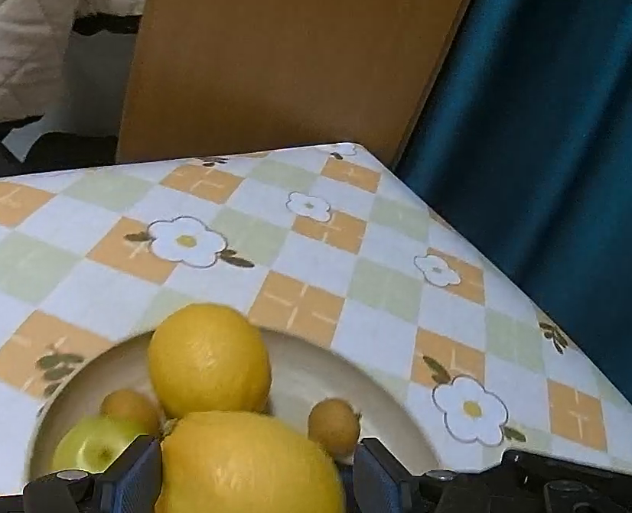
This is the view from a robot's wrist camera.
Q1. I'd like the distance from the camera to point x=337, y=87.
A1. 586 mm.

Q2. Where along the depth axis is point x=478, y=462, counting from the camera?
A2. 310 mm.

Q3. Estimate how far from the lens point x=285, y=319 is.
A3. 353 mm.

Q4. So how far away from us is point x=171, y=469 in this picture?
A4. 148 mm.

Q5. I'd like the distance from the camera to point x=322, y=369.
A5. 301 mm.

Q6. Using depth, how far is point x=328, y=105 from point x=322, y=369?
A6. 371 mm.

